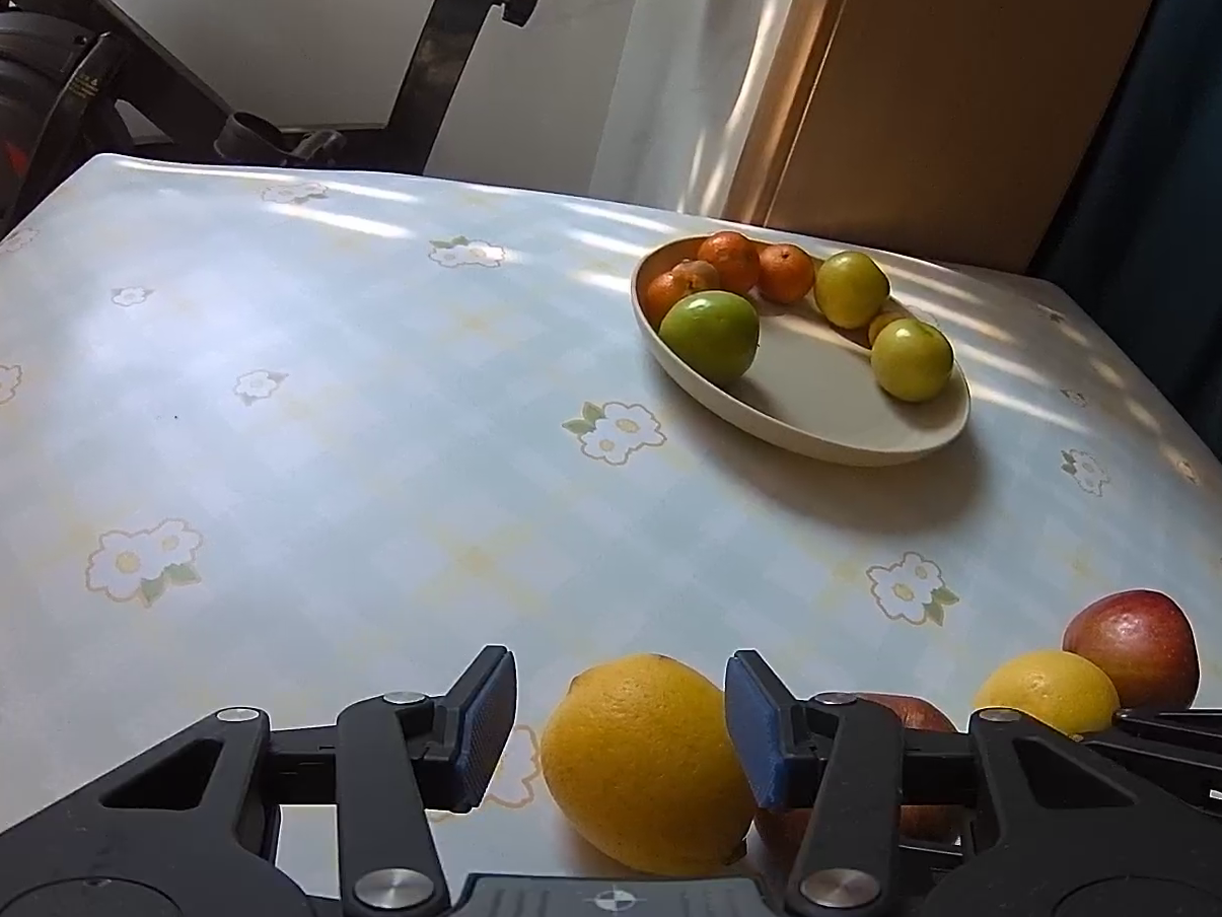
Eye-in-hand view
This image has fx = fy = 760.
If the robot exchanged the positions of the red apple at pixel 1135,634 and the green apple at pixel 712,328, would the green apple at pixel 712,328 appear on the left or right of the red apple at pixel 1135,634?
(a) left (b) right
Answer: (b)
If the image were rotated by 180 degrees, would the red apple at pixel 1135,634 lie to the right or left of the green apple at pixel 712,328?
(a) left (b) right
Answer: (a)
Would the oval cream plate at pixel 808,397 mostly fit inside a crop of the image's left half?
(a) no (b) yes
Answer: (a)
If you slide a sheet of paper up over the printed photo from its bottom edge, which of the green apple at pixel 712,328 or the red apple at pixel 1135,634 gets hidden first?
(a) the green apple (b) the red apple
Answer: (b)
